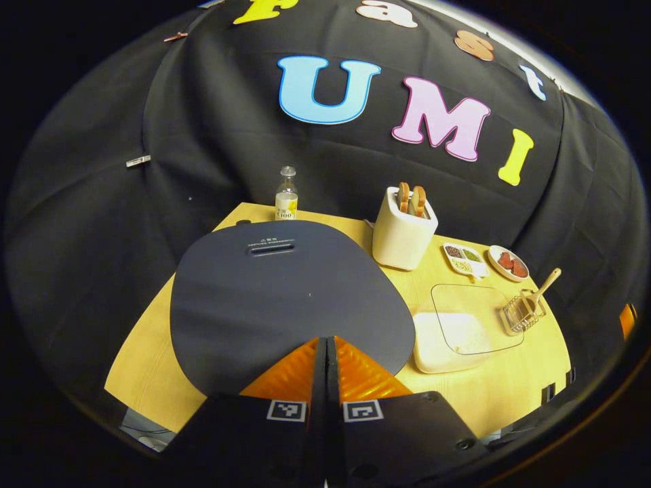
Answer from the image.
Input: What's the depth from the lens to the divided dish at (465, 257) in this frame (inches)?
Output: Somewhere near 24.3 inches.
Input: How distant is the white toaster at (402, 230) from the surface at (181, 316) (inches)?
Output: Approximately 17.9 inches.
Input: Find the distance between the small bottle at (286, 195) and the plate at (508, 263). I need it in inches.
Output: They're about 32.9 inches apart.
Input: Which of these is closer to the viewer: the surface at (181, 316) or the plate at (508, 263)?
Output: That's the surface at (181, 316).
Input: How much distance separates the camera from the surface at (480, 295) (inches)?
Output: Depth: 15.7 inches.
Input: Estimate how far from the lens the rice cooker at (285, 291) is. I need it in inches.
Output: Its depth is about 7.1 inches.
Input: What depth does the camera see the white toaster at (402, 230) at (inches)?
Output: About 18.5 inches.
